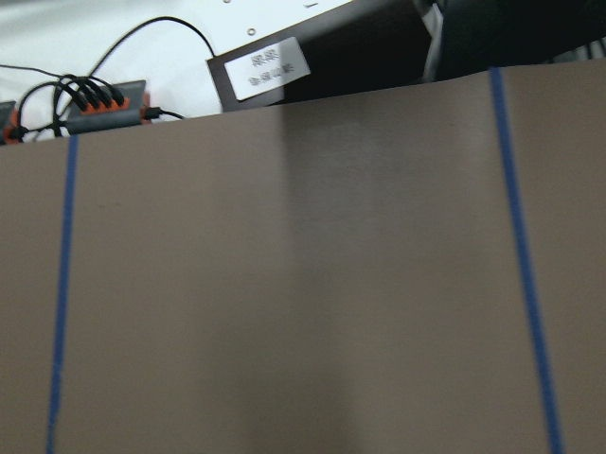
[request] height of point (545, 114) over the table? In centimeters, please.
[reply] 0.0
